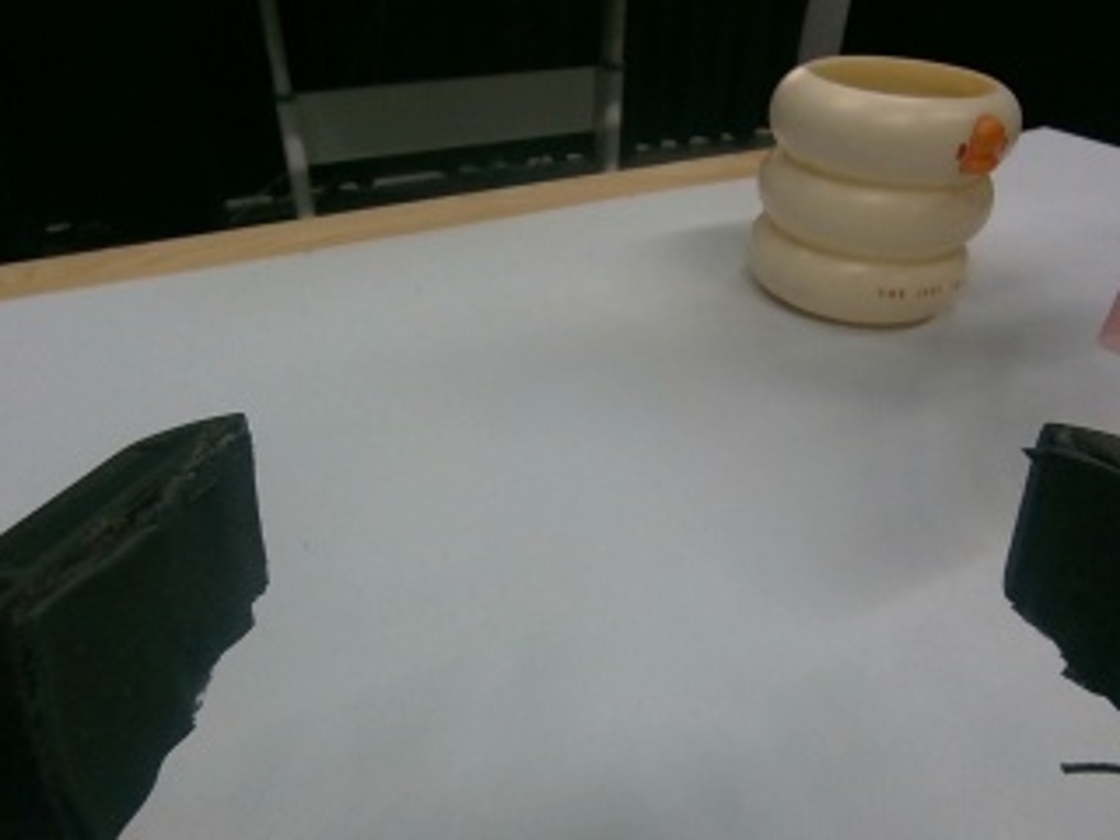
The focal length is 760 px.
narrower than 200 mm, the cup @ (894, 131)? Yes
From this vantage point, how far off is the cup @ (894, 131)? The distance from the camera to the cup @ (894, 131) is 29.6 cm.
